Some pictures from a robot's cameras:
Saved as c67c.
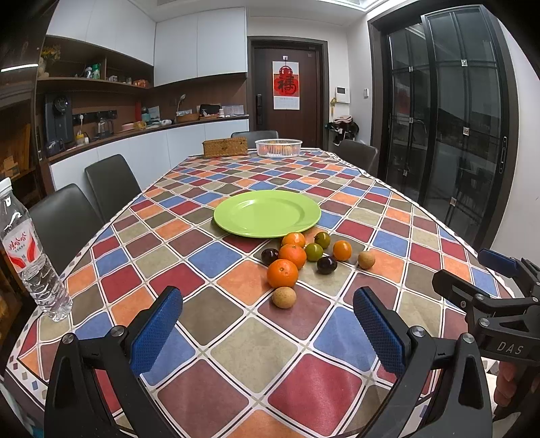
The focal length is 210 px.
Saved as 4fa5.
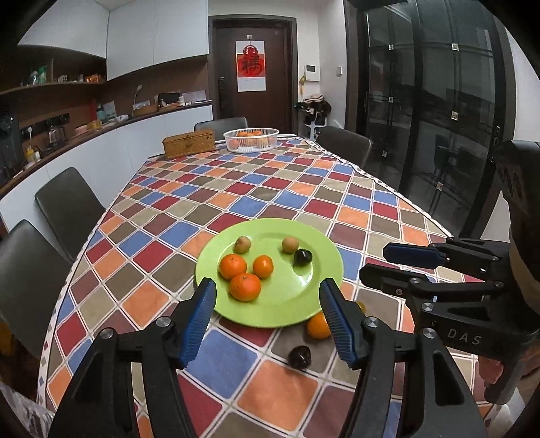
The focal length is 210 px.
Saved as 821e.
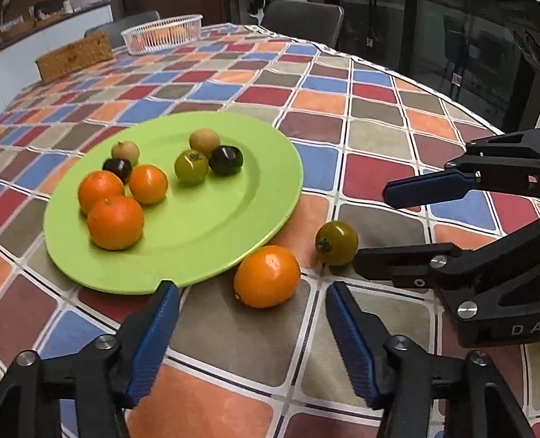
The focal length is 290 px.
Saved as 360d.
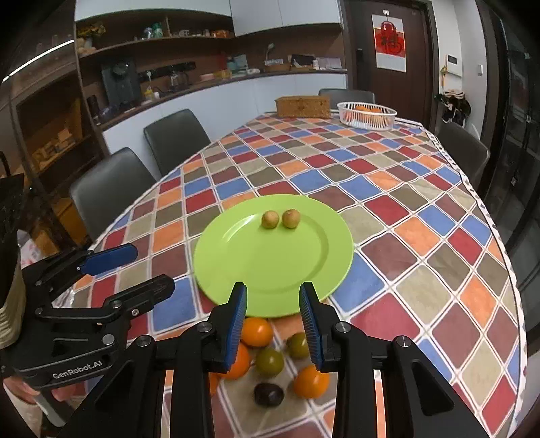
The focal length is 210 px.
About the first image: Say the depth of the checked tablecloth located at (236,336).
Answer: Around 203 millimeters
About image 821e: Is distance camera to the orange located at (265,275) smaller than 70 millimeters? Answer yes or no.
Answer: No
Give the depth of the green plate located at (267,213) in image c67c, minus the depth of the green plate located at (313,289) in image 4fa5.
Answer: 178 millimeters
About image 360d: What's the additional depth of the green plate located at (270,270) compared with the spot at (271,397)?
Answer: Around 126 millimeters
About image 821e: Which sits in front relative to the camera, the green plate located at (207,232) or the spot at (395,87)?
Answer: The green plate located at (207,232)
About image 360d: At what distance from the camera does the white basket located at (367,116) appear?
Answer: Around 662 millimeters
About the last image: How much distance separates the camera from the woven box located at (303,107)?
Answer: Around 831 millimeters
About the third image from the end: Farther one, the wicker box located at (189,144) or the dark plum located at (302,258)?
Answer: The wicker box
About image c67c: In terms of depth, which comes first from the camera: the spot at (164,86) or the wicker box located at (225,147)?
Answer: The wicker box located at (225,147)
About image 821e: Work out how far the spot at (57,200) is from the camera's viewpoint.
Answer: Around 205 millimeters
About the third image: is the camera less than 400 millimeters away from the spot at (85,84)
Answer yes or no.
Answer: No
